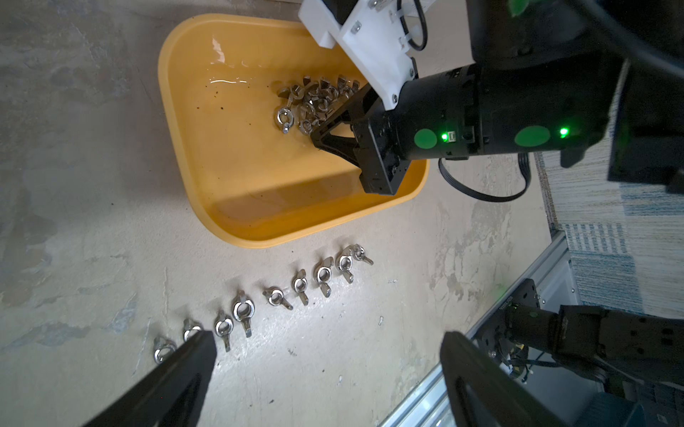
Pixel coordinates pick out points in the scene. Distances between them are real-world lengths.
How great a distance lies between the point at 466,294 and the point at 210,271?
1.259 ft

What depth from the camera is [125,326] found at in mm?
189

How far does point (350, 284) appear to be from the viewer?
0.288 meters

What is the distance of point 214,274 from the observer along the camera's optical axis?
0.221 meters

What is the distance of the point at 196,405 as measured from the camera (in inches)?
3.17

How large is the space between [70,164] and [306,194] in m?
0.190

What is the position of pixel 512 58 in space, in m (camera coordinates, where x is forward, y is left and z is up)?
(0.110, -0.084, 0.065)

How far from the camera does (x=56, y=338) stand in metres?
0.169

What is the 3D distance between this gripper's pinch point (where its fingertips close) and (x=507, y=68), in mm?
143

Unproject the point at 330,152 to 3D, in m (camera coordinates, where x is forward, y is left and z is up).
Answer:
(0.243, 0.001, 0.053)

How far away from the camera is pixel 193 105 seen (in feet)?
0.712

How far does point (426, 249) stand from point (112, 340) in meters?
0.355

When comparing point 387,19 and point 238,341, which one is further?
point 238,341

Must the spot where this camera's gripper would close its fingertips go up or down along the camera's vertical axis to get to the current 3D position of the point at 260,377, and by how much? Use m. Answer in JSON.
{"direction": "down", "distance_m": 0.105}

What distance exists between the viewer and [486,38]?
0.113m

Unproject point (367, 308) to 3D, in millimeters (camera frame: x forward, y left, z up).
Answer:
(297, -44, -117)

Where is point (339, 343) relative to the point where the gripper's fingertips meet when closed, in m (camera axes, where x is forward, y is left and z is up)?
(0.181, -0.009, -0.097)

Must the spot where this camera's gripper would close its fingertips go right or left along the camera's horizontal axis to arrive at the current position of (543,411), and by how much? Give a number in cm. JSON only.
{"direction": "right", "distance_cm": 5.4}

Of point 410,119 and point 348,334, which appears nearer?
point 410,119

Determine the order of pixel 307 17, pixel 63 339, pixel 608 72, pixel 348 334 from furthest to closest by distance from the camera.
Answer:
1. pixel 348 334
2. pixel 63 339
3. pixel 307 17
4. pixel 608 72

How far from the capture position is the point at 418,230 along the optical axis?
0.348 m

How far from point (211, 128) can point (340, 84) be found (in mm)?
151

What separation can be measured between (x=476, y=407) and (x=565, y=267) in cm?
72.2

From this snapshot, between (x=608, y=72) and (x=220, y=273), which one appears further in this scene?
(x=220, y=273)

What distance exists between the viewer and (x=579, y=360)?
1.133ft

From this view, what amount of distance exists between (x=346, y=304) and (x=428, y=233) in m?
0.164

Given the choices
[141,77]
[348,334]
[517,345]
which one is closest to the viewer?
[141,77]
